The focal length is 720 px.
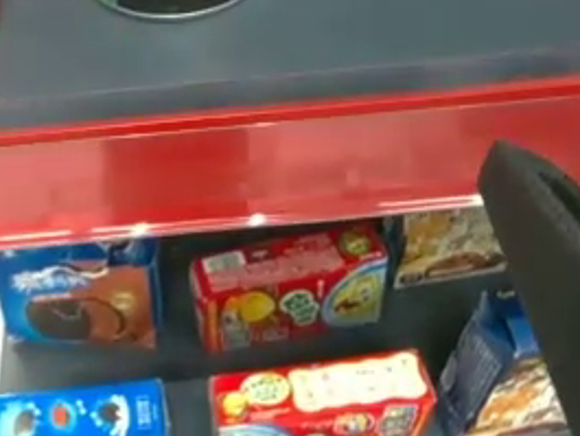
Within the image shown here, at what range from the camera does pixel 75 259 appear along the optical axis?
1.776ft

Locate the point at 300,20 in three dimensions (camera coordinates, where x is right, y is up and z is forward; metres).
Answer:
(0.003, 0.065, 0.242)

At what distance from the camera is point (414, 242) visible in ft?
2.036

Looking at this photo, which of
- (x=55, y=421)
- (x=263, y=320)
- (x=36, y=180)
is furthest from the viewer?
(x=263, y=320)

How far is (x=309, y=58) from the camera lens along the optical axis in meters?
0.230

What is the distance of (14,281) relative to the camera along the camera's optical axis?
55.5cm

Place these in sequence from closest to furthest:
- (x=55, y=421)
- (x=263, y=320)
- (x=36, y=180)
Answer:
(x=36, y=180)
(x=55, y=421)
(x=263, y=320)

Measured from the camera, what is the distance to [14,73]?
0.714 ft

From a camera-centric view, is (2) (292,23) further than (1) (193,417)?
No

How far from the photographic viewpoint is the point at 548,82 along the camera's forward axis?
236 millimetres

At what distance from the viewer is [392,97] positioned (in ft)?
0.740

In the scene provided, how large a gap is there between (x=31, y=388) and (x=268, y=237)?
23.8cm

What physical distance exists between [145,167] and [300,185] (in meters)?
0.049

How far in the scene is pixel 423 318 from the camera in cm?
65.2

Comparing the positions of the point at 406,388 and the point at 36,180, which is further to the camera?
the point at 406,388

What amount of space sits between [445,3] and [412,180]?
0.207ft

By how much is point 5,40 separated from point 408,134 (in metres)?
0.135

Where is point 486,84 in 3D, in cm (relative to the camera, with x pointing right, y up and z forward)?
(5.9, 4.1, 23.5)

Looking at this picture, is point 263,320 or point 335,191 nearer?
point 335,191

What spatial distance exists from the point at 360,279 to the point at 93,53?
15.59 inches

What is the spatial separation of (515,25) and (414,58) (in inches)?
1.48

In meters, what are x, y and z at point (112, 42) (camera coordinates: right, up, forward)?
(-0.059, 0.058, 0.230)

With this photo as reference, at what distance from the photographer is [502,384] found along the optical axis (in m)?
0.496
